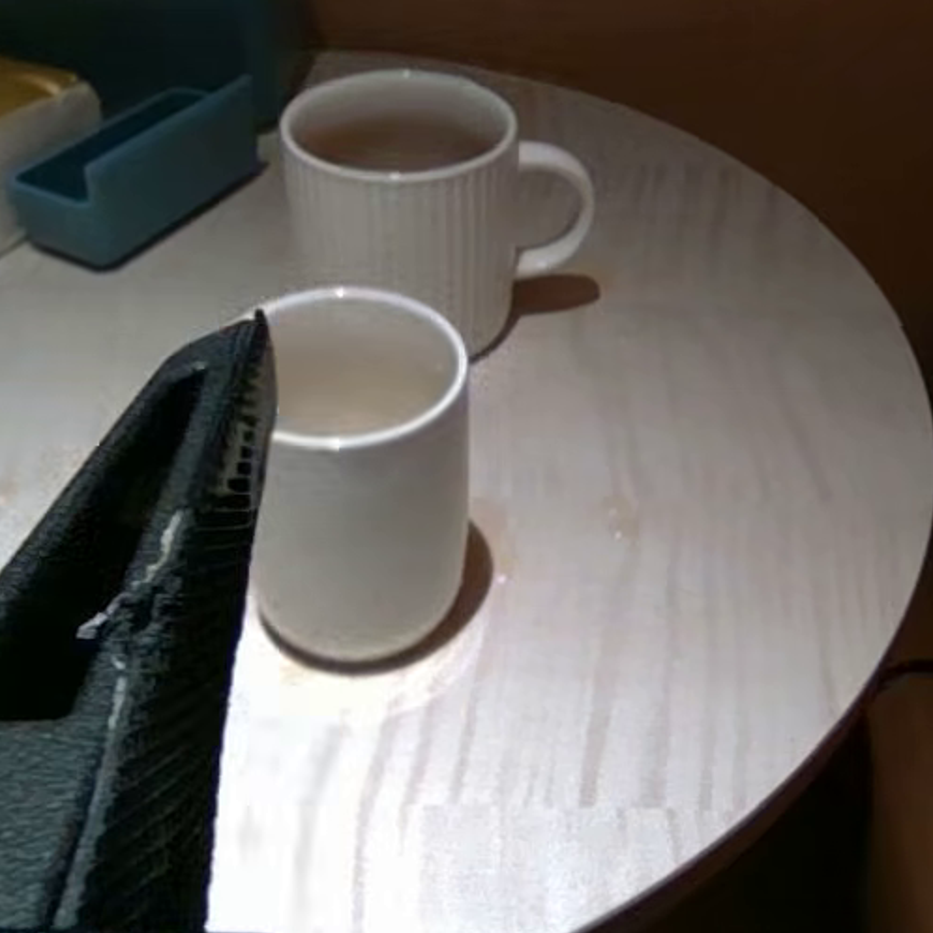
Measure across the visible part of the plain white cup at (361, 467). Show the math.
Real span ≈ 11.7 cm
Edge pixels: (354, 662), (368, 288)
Apparent span = √((368 − 354)² + (662 − 288)²) = 374 px
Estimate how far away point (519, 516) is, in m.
0.444
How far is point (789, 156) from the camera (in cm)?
82.9
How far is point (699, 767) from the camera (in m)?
0.361
